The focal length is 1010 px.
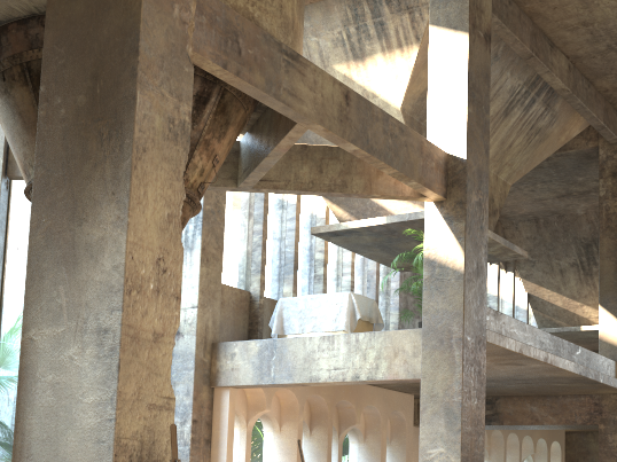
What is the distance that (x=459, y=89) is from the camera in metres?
14.2

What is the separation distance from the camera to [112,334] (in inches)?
283

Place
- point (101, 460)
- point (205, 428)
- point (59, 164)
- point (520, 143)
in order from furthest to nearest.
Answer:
1. point (520, 143)
2. point (205, 428)
3. point (59, 164)
4. point (101, 460)

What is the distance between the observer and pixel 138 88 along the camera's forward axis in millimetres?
7628

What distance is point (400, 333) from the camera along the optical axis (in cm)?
1419

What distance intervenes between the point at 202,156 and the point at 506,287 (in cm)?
1663

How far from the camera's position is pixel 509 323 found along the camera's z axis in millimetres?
15163

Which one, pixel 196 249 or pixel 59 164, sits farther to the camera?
pixel 196 249

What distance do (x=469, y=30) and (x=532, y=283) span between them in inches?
541

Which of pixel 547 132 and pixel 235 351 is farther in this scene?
pixel 547 132

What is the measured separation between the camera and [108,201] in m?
7.52

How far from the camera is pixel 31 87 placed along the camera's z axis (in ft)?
35.0

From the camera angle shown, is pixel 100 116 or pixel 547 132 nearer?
pixel 100 116

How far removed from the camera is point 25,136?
10.9 metres

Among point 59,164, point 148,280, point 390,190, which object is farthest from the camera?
point 390,190

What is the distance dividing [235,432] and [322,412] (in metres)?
35.4

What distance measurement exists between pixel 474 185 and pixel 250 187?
303 centimetres

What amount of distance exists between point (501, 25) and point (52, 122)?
9.47 metres

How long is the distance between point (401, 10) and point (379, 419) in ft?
26.1

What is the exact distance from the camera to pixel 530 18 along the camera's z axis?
16.8 metres

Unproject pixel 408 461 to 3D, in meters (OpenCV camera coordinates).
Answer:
(2.07, 4.72, 20.36)

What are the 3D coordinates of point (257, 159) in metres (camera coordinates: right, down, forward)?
(-0.64, -0.87, 12.78)

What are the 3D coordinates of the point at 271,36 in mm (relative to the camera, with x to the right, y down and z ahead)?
(-391, -1986, 10756)
